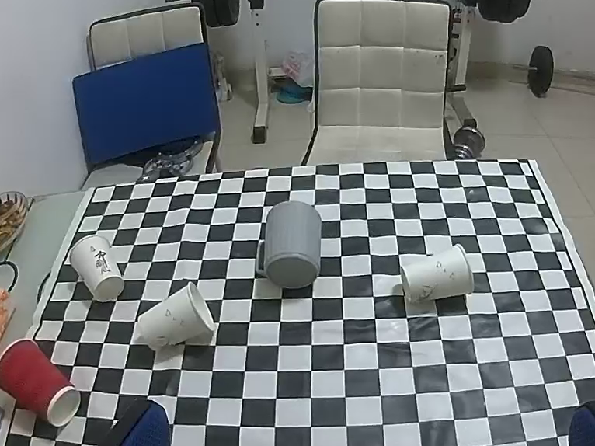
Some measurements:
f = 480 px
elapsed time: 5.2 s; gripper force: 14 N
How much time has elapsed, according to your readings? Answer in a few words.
5.2 seconds
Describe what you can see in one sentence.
A table with a black and white checkered cloth holds a grey mug, three white paper cups and a red cup, with white padded chairs and some weights behind it.
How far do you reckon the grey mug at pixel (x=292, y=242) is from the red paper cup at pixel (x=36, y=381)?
Looks like 0.410 metres.
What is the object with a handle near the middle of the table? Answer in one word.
Mug
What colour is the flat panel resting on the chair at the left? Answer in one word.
Blue
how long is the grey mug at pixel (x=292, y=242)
Best guess, 0.131 metres.
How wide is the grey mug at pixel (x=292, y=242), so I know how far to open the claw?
roughly 0.084 metres
